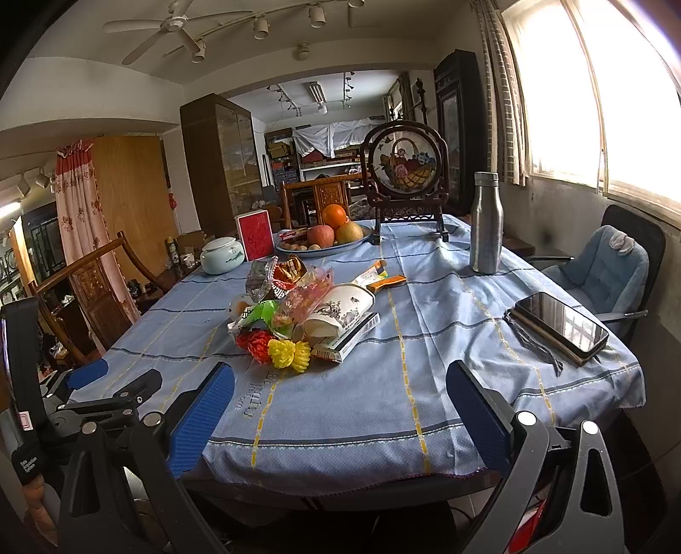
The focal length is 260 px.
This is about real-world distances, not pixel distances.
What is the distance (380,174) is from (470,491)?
76.8 cm

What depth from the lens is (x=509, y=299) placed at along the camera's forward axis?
0.398 meters

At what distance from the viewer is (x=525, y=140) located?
105.8 centimetres

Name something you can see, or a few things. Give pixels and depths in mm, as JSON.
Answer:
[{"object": "fruit plate", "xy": [344, 248], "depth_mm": 719}, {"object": "framed screen", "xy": [404, 171], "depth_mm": 697}, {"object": "flat carton", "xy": [353, 335], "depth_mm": 341}, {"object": "notebook", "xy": [550, 337], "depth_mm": 274}, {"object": "steel bottle", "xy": [485, 224], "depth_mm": 464}]

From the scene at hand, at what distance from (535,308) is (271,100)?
14.104ft

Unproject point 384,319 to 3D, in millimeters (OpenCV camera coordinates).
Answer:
(67, 46, 406)

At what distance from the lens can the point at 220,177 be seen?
88.16 inches

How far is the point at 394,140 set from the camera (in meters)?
0.660

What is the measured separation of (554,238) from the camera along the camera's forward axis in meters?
1.086

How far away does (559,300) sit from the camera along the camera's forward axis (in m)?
0.349

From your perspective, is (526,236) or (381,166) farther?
(526,236)

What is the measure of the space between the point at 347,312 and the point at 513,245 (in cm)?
150.1

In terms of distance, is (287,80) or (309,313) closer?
(309,313)

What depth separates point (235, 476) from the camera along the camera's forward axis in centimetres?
19.0

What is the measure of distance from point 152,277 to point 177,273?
1.433 metres

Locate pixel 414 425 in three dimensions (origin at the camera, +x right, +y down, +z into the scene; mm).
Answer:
(68, 128, 218)

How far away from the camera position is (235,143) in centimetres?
248.1

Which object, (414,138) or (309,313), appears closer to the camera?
(309,313)
